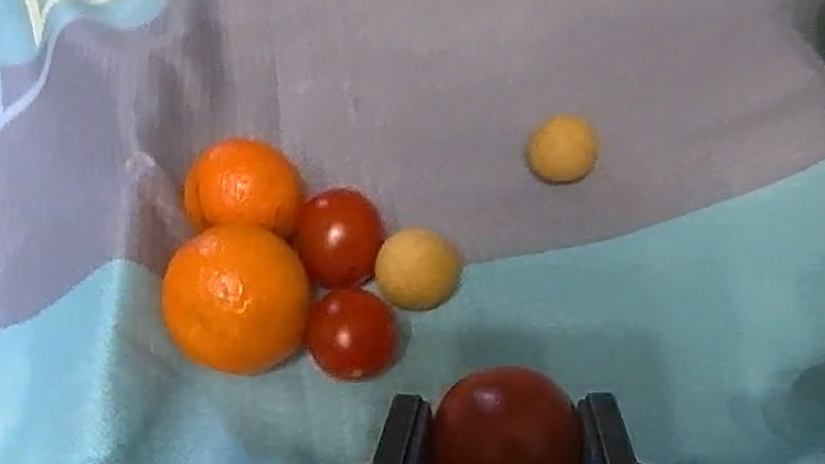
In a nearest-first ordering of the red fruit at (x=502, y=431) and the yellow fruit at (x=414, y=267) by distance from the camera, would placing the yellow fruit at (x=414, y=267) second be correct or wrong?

Correct.

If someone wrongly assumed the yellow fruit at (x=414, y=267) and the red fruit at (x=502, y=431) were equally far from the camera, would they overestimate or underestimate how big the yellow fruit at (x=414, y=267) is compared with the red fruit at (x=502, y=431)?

Underestimate.

